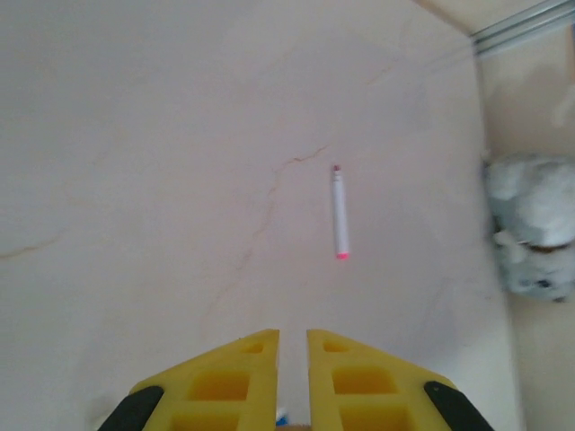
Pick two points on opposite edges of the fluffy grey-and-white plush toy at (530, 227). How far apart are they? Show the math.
Real span ≈ 22.0 cm
Opposite edges: (530, 153), (530, 295)
Span in the image = 295 - 153 = 142 px
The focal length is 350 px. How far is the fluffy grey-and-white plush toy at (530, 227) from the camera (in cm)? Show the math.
Distance = focal length * real span / span in the image = 350 * 22.0 / 142 = 54.2 cm
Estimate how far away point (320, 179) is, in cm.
32.3
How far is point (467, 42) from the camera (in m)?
0.59
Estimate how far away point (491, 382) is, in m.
0.53
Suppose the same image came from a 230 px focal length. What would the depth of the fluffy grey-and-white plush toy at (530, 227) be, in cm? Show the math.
Distance = focal length * real span / span in the image = 230 * 22.0 / 142 = 35.6 cm
